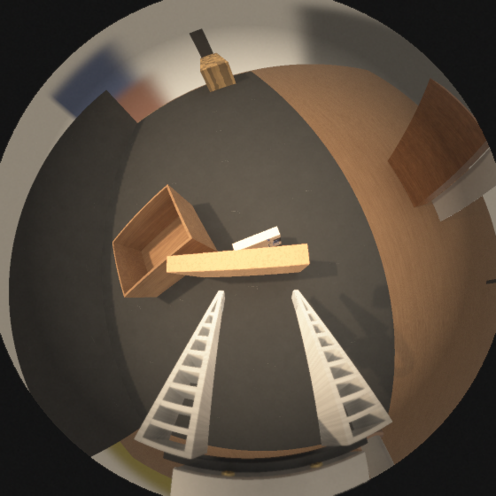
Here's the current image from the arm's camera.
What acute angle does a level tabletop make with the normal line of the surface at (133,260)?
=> approximately 0°
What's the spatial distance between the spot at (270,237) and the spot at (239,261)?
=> approximately 9 cm
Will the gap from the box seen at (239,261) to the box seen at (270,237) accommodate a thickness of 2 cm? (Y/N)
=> N
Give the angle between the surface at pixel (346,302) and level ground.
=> approximately 0°
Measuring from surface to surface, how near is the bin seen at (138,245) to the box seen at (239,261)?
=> approximately 1 cm
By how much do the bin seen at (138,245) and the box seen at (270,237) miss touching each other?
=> approximately 5 cm
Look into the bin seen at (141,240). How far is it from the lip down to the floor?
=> approximately 10 cm
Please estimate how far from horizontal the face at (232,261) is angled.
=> approximately 0°
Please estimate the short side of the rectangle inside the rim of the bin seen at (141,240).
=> approximately 14 cm
